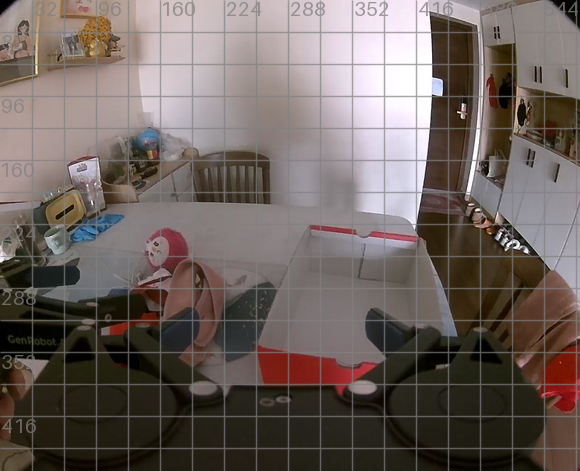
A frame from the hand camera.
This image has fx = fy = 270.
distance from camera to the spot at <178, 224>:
75.4 centimeters
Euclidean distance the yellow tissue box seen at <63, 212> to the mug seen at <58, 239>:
17.0 centimeters
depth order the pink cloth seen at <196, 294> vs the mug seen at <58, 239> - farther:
The mug
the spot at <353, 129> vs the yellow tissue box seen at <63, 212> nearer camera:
The yellow tissue box seen at <63, 212>
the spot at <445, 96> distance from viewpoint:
222.0 centimeters
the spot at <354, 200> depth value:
145.8 centimeters
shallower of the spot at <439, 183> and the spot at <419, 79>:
The spot at <419, 79>
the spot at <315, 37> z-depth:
101.6 centimeters
